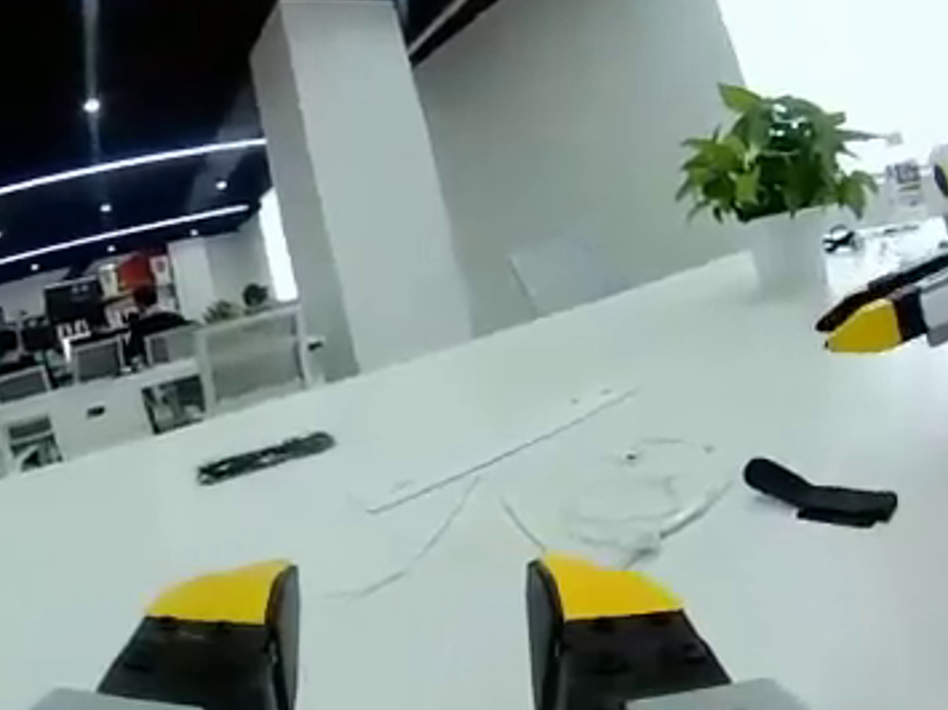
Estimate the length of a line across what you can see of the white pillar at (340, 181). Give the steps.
Physical span ≈ 85.7 cm
Edge pixels: (280, 195), (433, 161)
Span in pixels = sqrt((433 - 280)^2 + (195 - 161)^2) = 157 px
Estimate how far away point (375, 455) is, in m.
0.536
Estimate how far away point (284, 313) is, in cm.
219.4
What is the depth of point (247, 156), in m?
5.026
